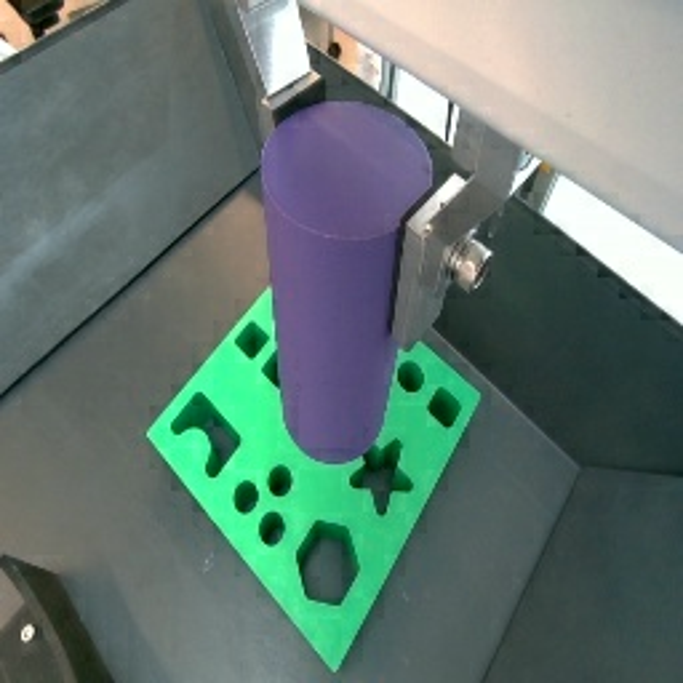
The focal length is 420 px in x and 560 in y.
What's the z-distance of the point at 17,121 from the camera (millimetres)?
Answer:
Somewhere near 448 mm.
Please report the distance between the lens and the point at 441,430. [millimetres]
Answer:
It's about 392 mm away.
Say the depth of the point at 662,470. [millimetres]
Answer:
About 372 mm from the camera.
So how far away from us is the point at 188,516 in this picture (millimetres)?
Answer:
Roughly 406 mm from the viewpoint.
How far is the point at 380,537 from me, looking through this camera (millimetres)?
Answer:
It's 353 mm away.
